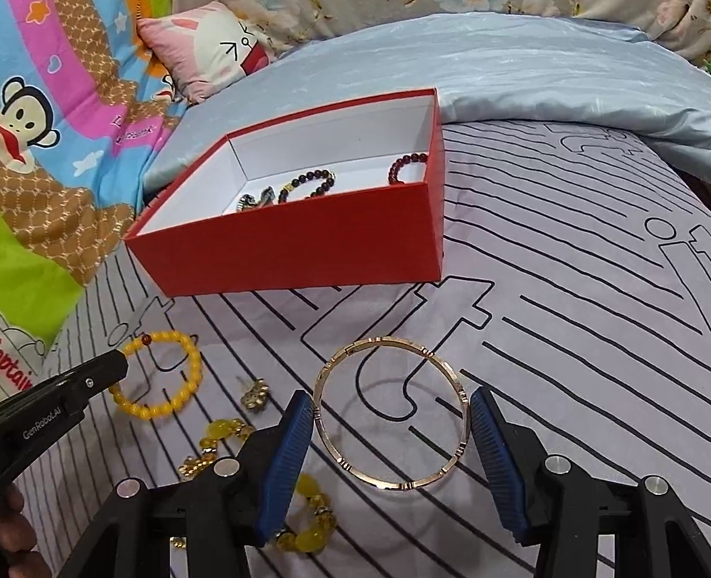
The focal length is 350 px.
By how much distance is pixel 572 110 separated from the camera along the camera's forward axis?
0.979 ft

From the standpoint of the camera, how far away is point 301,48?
91.4 centimetres

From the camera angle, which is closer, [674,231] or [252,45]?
[674,231]

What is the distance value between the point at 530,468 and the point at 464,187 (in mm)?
230

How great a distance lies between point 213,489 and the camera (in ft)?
0.22

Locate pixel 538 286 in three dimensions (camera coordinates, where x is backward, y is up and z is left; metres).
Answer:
(-0.179, 0.003, -0.102)

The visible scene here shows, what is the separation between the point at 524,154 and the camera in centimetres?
27.6

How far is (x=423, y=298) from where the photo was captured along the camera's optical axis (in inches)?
7.77

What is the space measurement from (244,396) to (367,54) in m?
0.74

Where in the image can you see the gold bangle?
(391, 412)

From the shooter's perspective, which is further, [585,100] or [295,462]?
[585,100]

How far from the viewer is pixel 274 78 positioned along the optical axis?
685mm

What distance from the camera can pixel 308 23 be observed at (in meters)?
0.90

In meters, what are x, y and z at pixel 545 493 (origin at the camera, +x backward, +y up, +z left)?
(-0.062, -0.047, -0.043)

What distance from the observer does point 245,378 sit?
19.4 centimetres

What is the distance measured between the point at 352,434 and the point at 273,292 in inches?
4.61

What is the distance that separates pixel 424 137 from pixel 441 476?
0.951 feet

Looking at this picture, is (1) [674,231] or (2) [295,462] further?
(1) [674,231]
